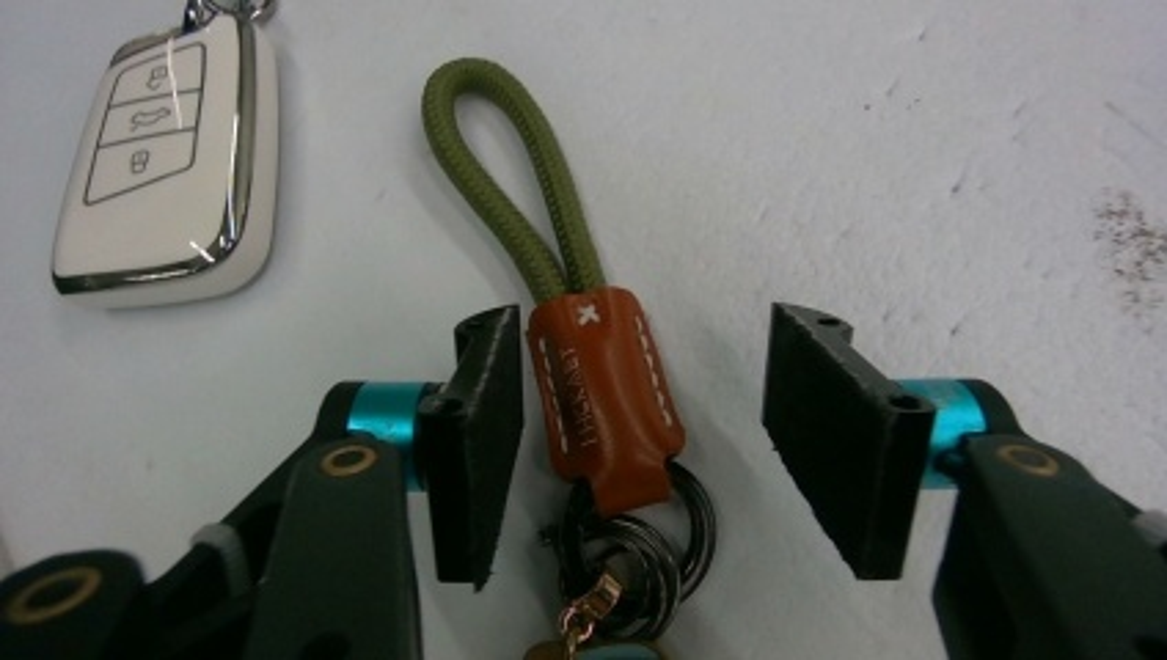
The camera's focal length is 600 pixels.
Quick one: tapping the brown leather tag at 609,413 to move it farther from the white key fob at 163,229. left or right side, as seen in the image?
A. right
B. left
B

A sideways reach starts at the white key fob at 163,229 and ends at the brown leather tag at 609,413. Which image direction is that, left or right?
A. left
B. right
B

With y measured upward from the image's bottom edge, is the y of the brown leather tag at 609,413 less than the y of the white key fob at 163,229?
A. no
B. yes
B

